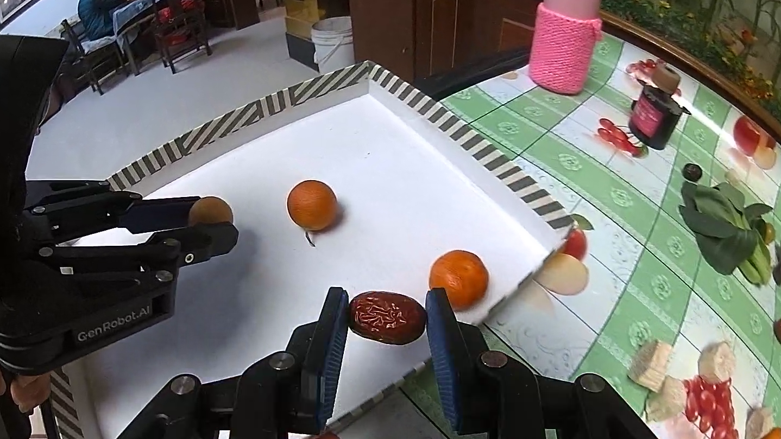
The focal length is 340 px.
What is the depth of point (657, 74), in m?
0.247
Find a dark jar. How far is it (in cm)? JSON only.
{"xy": [653, 118], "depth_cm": 26.6}
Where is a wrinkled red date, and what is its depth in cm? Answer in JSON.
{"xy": [387, 317], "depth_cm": 11.1}
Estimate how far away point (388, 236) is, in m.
0.210
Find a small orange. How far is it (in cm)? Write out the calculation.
Position in the image: (459, 279)
Endpoints: (438, 257), (482, 298)
Span in pixels = √((482 - 438)² + (298 - 257)²) = 60 px
Actual span ≈ 3.2 cm
Depth = focal length × actual span / span in pixels = 340 × 3.2 / 60 = 18.1 cm
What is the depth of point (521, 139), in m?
0.288
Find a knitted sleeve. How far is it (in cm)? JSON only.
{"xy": [566, 47], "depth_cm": 30.1}
